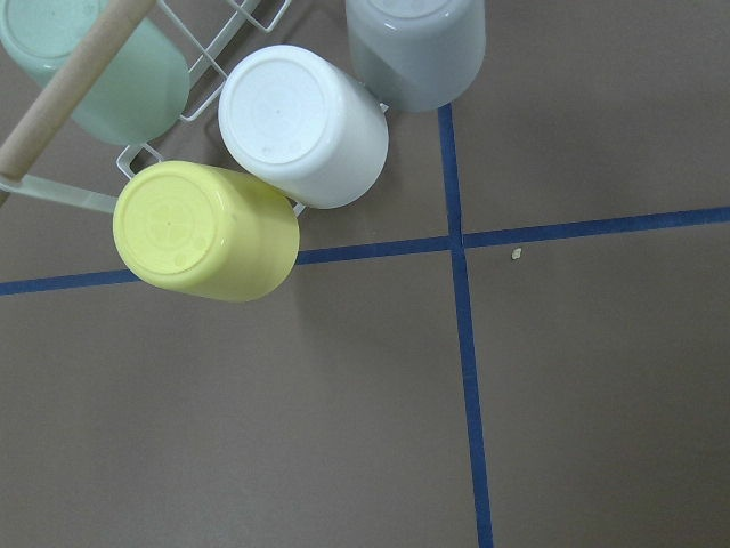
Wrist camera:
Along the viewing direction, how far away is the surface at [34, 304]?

41.7 cm

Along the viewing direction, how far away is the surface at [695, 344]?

34.0 cm

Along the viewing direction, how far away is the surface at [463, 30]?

23.7 cm

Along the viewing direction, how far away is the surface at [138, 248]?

23.2 cm

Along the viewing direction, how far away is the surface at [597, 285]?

35.0 cm

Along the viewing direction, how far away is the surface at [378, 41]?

23.6 cm

